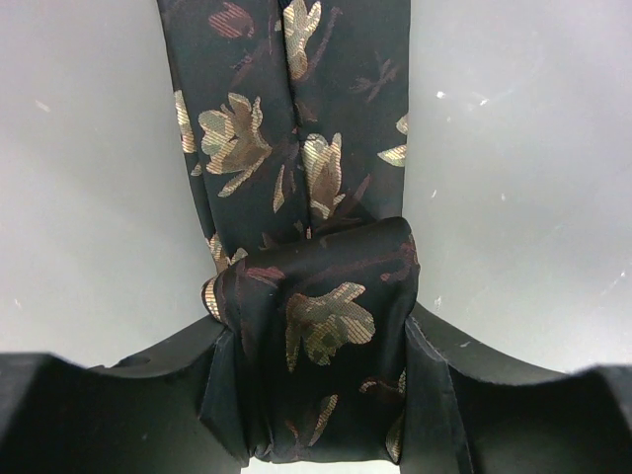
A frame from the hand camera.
For this image, determine the depth of the grey table near (533, 197). Answer in mm. Return JSON.

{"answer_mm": 140}

Between the grey table near (533, 197) and pixel (116, 295), what's the distance (mm)? Return JSON.

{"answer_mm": 163}

Pixel (376, 290) is how far from pixel (276, 344) (mm)? Return JSON.

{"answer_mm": 30}

Find the distance between pixel (600, 323) and pixel (312, 307). Answer in mm. Return JSON.

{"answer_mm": 136}

